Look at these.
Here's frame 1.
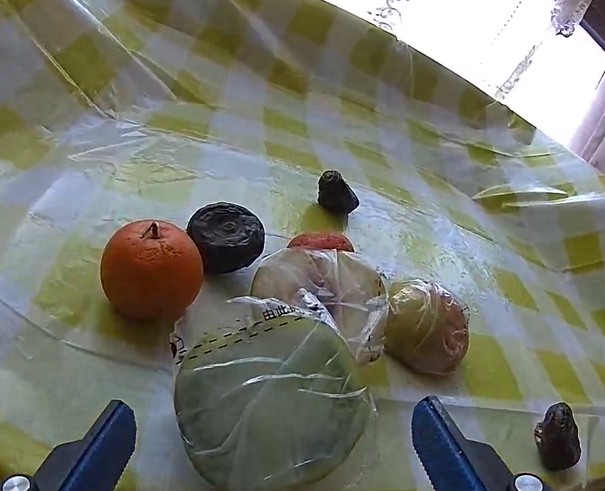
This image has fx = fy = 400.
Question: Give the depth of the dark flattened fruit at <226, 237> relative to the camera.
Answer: 195 mm

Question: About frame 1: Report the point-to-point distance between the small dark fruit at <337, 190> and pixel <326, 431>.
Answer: 214 mm

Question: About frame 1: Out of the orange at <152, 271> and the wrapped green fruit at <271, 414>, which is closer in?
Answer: the wrapped green fruit

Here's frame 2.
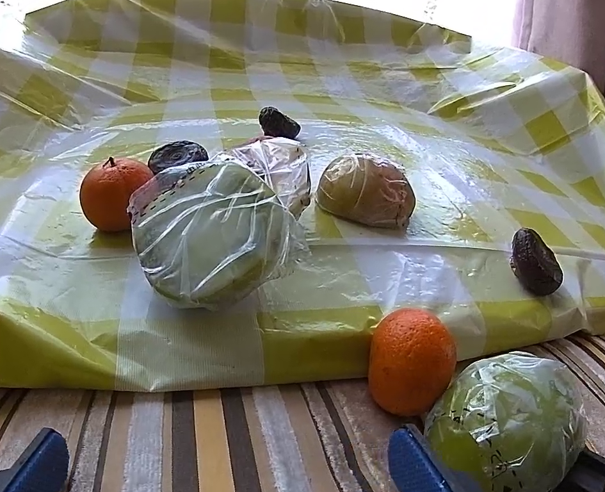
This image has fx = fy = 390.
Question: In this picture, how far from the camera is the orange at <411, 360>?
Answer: 134 mm

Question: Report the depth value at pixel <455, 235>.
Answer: 250 mm

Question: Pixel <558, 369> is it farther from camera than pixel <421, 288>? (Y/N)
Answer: N

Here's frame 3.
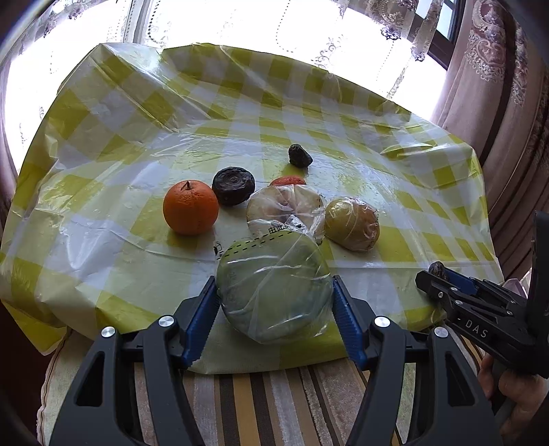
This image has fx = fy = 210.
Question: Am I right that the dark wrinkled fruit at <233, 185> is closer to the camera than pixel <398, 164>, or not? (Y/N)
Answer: Y

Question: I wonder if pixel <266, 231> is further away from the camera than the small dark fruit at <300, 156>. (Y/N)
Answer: N

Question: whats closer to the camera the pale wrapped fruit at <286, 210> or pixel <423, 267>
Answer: the pale wrapped fruit at <286, 210>

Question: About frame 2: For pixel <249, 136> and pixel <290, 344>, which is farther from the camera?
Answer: pixel <249, 136>

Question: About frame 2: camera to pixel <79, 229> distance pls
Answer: 198 mm

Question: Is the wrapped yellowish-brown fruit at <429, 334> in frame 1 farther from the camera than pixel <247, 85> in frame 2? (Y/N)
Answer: N

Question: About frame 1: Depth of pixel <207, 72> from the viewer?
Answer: 465 mm

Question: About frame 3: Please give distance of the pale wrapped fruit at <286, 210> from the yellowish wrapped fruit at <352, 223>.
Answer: 65 mm

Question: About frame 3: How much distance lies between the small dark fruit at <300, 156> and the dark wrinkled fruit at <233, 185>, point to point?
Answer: 129 mm

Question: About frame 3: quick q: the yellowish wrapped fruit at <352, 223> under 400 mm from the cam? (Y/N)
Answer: Y

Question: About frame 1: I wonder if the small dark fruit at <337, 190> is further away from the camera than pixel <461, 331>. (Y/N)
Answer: Y

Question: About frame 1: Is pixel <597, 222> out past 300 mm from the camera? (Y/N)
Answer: Y

